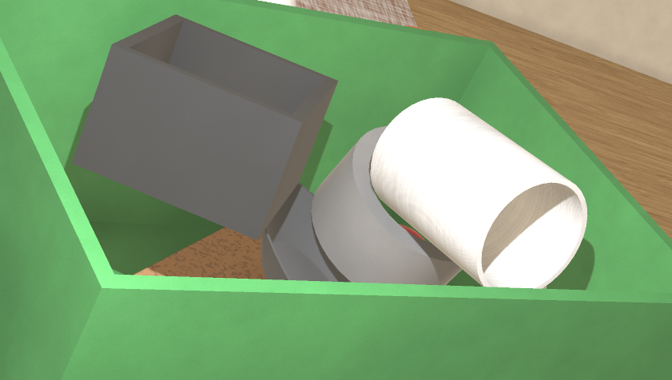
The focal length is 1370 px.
How far from the mug located at column 468, row 189 is the bin located at column 204, row 123, in meters?

~0.144 m

Let me check the distance from point column 486, row 210 to point column 292, row 283. Answer in meters.

~0.149 m

Distance between point column 420, row 22 and point column 355, row 5 please
Answer in meters.

~2.111 m

